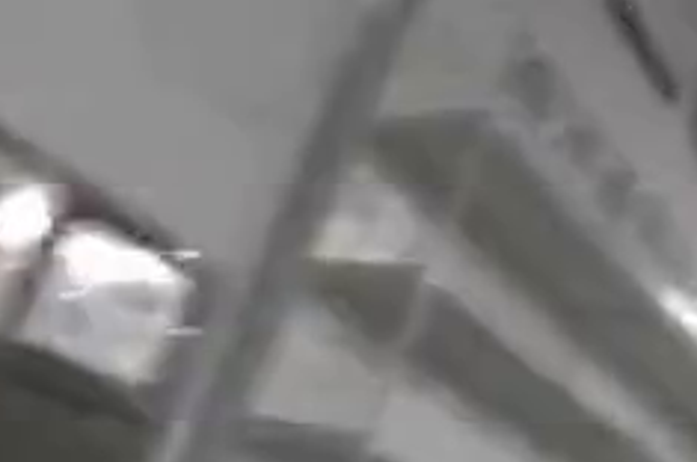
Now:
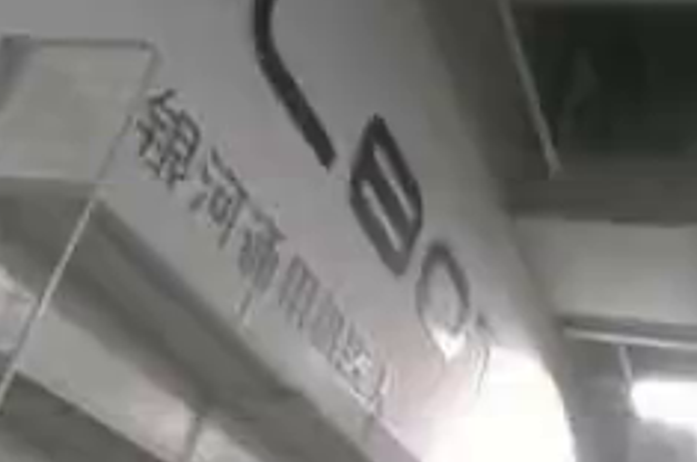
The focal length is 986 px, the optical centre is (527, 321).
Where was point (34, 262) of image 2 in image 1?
[430, 194]
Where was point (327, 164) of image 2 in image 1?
[671, 102]
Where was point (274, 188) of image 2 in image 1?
[624, 127]
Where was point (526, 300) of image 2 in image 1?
out of view
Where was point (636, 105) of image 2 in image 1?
out of view
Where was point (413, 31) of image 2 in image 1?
out of view
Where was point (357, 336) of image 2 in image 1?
out of view
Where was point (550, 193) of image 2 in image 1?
out of view
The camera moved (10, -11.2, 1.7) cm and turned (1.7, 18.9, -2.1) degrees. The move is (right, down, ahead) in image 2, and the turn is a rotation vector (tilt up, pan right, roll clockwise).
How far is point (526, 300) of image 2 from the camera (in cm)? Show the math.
In image 1: out of view, so can't triangulate
Estimated depth ~ 590.6 cm
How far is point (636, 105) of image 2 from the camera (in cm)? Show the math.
In image 1: out of view, so can't triangulate
Estimated depth ~ 557.8 cm
